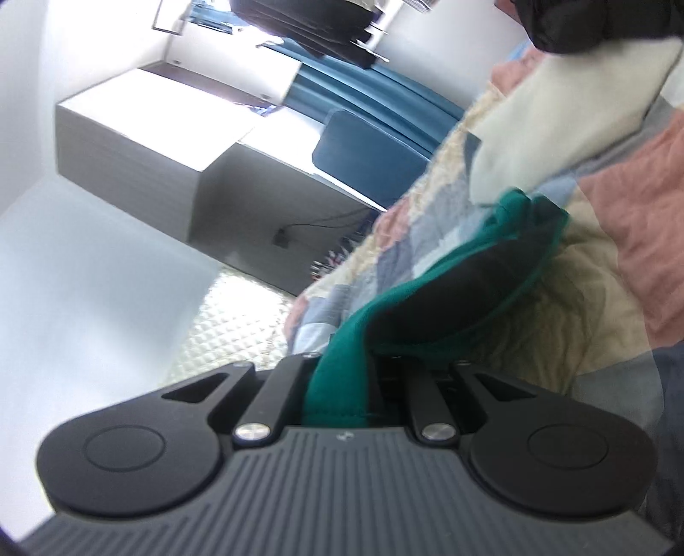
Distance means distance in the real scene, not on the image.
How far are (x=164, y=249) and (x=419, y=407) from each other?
5.757 ft

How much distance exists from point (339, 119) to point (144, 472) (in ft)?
5.15

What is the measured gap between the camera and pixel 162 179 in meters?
1.24

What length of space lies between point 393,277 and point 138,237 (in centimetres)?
143.4

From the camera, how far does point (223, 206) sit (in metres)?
1.70

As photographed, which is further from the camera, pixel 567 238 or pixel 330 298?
pixel 330 298

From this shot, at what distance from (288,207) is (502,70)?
1358 millimetres

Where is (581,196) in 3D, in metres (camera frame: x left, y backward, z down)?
(-0.275, -0.293, -0.084)

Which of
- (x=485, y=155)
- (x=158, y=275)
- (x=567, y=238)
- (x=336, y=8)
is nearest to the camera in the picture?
(x=567, y=238)

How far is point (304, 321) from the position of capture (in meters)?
1.01

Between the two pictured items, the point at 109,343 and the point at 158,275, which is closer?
the point at 109,343

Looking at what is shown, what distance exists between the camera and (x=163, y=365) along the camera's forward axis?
46.48 inches

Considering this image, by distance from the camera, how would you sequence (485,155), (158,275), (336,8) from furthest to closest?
(158,275), (336,8), (485,155)

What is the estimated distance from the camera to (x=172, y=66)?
5.853ft

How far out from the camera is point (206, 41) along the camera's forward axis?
1673mm

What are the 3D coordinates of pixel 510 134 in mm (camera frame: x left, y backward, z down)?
(-273, -451, -226)

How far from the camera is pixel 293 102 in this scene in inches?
80.74

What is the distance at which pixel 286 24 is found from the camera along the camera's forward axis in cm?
102.3

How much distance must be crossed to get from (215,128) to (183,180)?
42.5 cm

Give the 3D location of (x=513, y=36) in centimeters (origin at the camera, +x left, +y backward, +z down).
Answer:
(-115.8, -155.1, -163.3)

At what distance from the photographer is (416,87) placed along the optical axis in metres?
1.92

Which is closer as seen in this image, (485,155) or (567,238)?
(567,238)

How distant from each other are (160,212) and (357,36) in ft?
4.09
